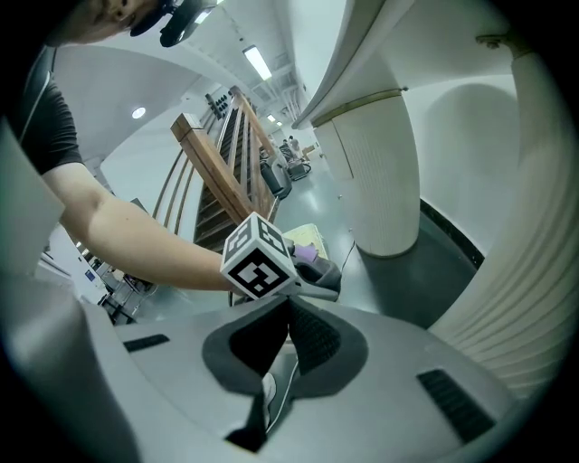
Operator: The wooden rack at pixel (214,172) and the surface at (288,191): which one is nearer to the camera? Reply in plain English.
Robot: The wooden rack at pixel (214,172), I think.
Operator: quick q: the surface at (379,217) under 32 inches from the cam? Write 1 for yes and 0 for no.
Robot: 1
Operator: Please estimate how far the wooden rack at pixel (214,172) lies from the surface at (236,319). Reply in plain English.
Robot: About 40.5 inches, straight-line.
